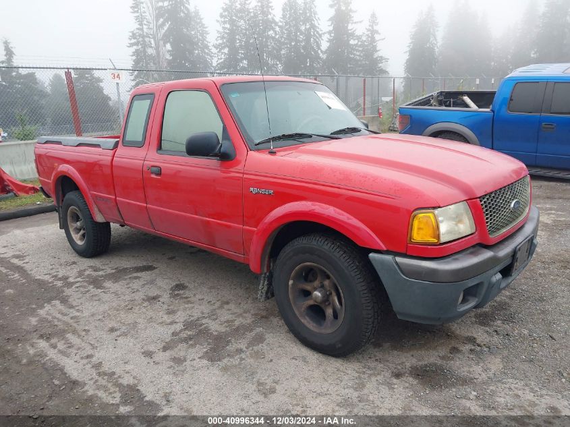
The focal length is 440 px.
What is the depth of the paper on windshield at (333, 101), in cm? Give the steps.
Edge pixels: (315, 92), (348, 109)
Physical span ≈ 34.9 cm
Span in pixels = √((348 − 315)² + (109 − 92)²) = 37 px
Distance = focal length × physical span / span in pixels = 440 × 34.9 / 37 = 415.0 cm
